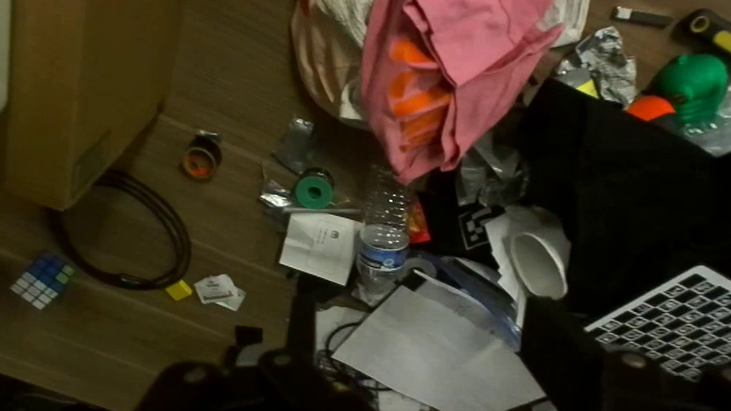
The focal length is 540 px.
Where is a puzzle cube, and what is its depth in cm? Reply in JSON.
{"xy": [42, 281], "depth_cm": 81.8}
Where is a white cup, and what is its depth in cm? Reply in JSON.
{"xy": [539, 267], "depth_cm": 64.9}
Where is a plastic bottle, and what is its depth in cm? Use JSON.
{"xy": [384, 252], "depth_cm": 70.0}
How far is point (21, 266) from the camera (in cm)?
87.9
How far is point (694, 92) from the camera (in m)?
0.56
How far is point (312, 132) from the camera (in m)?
0.68
